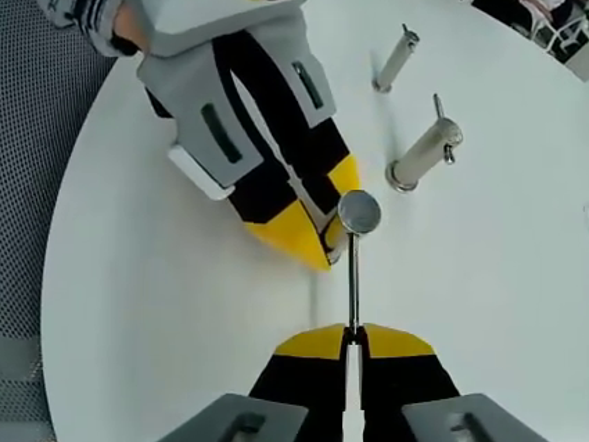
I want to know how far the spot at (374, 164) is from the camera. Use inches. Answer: 8.1 inches.
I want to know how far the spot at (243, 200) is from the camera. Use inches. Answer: 4.8 inches.
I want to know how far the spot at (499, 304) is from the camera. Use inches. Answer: 7.3 inches.
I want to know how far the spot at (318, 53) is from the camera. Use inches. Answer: 9.3 inches.
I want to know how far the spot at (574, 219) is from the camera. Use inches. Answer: 9.4 inches.
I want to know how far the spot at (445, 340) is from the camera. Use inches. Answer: 6.7 inches.
